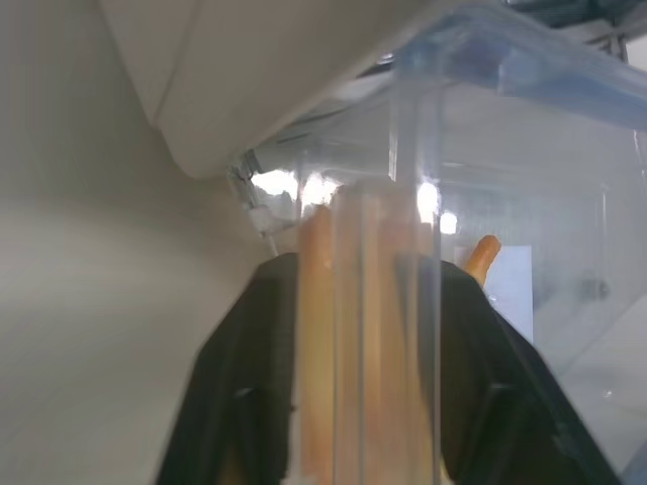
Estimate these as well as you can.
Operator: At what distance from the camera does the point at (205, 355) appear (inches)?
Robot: 2.8
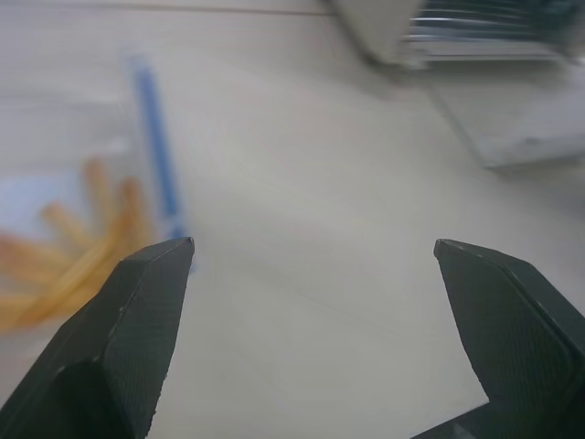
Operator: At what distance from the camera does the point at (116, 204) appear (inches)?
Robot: 8.0
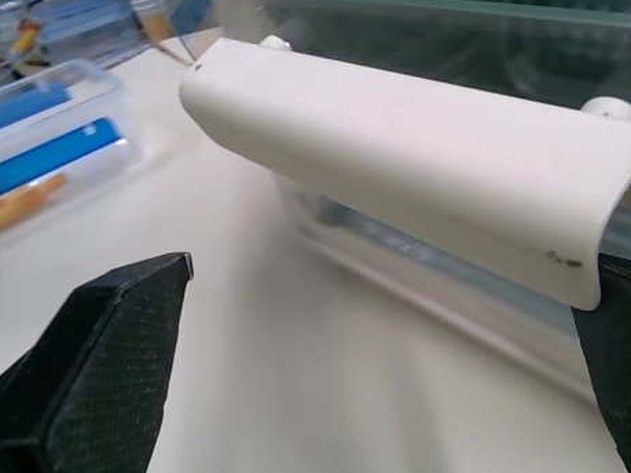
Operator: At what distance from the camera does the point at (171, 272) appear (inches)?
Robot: 3.7
